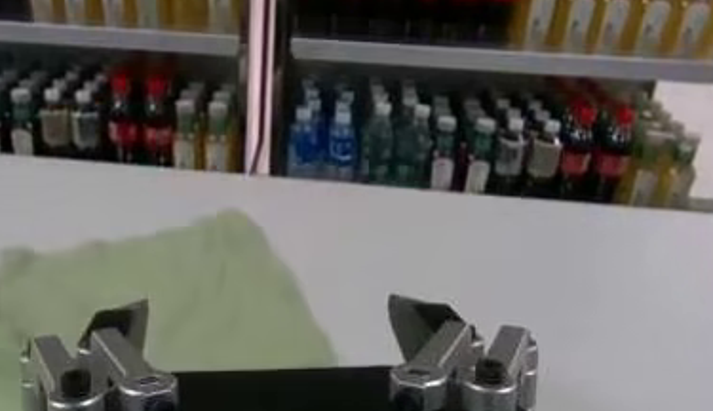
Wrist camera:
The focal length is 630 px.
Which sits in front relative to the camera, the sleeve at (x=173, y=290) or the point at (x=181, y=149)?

the sleeve at (x=173, y=290)

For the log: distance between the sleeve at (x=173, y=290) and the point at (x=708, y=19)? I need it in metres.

around 1.26 m

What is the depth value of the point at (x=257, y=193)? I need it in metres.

around 0.48 m

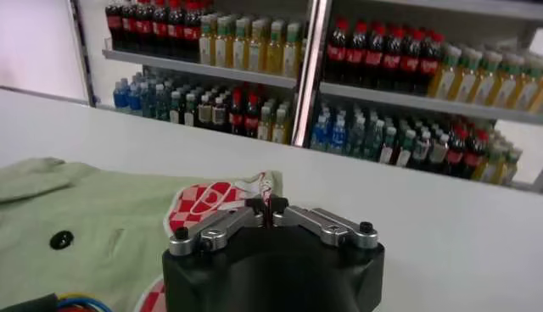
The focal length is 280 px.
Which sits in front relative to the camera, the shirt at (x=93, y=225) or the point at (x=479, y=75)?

the shirt at (x=93, y=225)

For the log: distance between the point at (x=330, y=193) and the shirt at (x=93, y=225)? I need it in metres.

around 0.24 m

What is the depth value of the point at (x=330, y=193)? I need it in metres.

around 0.33 m

